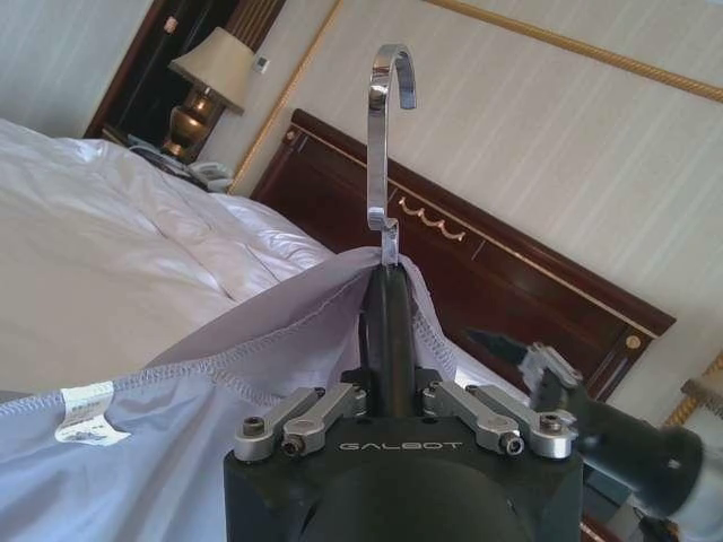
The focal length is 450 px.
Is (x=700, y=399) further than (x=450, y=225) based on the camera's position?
No

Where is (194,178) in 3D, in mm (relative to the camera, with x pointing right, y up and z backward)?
(-854, 496, -2243)

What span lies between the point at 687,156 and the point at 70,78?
3666 mm

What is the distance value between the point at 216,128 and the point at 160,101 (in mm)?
968

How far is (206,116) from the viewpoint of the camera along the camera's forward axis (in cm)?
250.0

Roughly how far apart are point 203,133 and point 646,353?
2.410m

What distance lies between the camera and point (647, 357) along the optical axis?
5.232ft

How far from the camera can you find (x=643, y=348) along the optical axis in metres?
1.574

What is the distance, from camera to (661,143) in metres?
1.680

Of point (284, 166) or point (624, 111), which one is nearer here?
point (624, 111)

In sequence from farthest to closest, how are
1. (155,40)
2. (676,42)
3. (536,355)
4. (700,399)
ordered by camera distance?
(155,40) > (676,42) > (700,399) > (536,355)

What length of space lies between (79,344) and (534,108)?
75.14 inches

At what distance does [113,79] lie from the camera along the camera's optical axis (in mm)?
3250

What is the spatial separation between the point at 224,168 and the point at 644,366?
218.4 centimetres

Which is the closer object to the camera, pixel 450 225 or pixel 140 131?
pixel 450 225

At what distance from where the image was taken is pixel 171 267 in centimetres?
95.1

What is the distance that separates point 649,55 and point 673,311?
1007mm

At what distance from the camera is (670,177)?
1653 millimetres

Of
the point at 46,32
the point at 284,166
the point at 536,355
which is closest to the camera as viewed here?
the point at 536,355

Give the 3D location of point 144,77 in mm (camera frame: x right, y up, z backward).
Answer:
(-1622, 1475, -3257)

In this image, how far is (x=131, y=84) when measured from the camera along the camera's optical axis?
10.671ft

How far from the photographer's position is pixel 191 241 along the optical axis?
1154 mm

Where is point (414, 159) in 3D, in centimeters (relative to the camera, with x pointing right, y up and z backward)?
(23.9, 55.6, -211.2)
